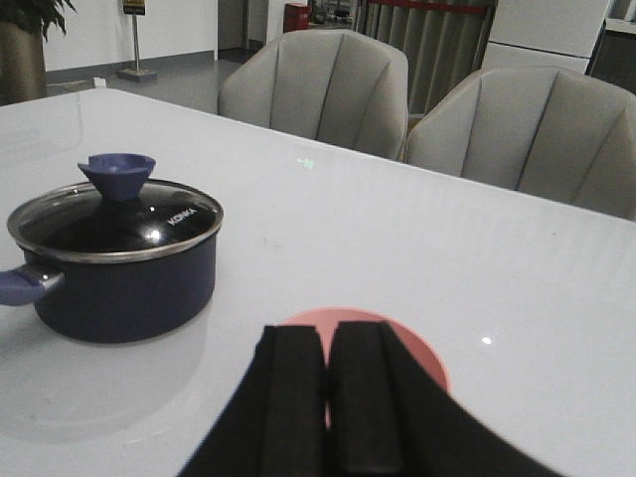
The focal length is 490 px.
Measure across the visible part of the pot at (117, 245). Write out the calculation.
Actual size ≈ 16.2 cm
Edge pixels: (99, 342), (121, 155)
Size in pixels = √((121 − 99)² + (342 − 155)²) = 188 px
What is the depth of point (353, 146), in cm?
120.9
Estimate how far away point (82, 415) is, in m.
0.354
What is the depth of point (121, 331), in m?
0.407
